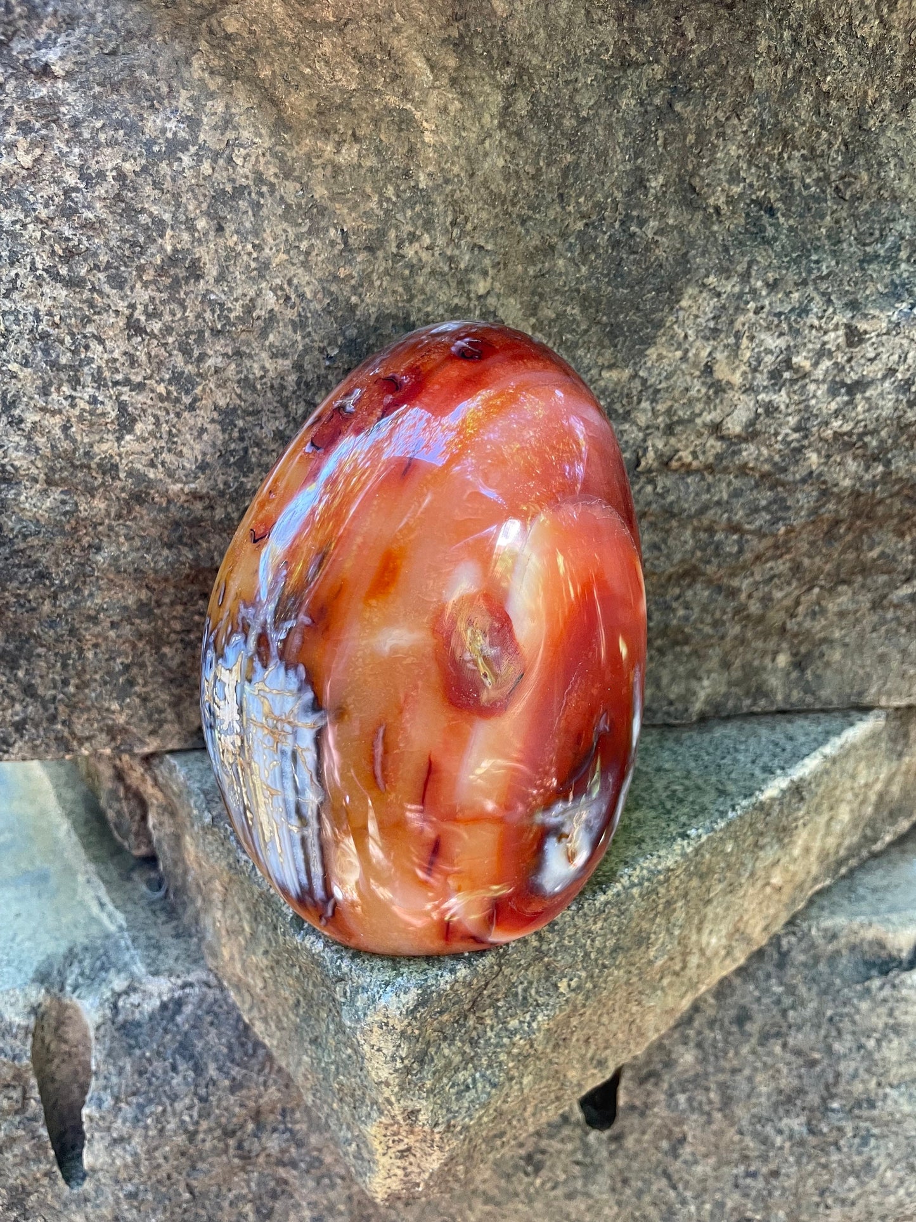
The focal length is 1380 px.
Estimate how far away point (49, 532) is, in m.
0.33
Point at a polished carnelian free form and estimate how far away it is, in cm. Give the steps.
Position in the image: (432, 650)
Endpoints: (392, 954), (475, 323)
Size in the image = √((475 - 392)² + (954 - 323)²) = 636 px
Physical size ≈ 12.7 cm
Distance = focal length · physical size / size in the image = 1380 · 12.7 / 636 = 27.6 cm
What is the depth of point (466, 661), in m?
0.27
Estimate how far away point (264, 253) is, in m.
0.32
